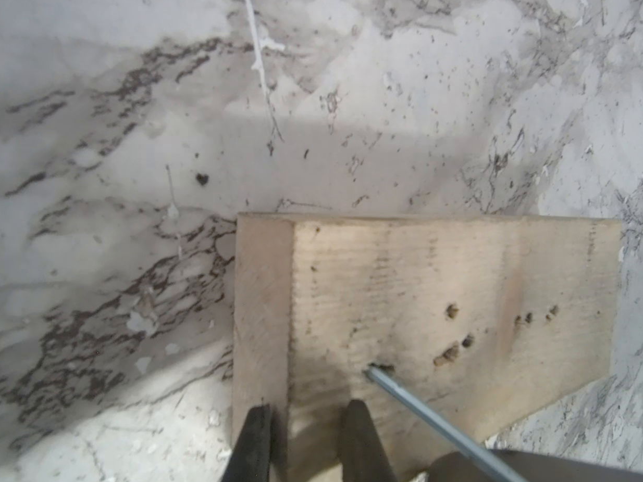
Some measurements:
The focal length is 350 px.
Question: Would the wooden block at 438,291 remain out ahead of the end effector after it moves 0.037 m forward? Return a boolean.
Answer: False

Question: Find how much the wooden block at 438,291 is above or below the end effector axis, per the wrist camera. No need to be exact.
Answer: Up: 0.03 m

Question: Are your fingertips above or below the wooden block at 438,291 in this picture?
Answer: Below

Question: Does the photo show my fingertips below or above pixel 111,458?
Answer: Above

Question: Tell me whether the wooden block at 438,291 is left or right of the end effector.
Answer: Right

